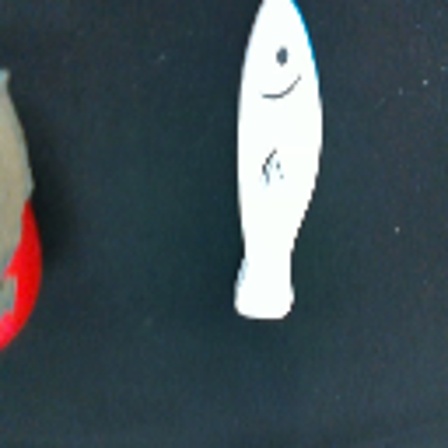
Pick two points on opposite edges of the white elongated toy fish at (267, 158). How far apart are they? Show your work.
Real size ≈ 3.0 cm
Edges: (238, 158), (315, 160)
Size in the image = √((315 - 238)² + (160 - 158)²) = 77 px
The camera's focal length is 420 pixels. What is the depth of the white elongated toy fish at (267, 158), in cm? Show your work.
Depth = focal length × real size / size in the image = 420 × 3.0 / 77 = 16.4 cm
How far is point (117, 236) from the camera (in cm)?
19.3
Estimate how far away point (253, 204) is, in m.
0.173
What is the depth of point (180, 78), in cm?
16.7
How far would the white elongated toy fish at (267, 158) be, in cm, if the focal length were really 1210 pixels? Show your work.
Depth = focal length × real size / size in the image = 1210 × 3.0 / 77 = 47.1 cm
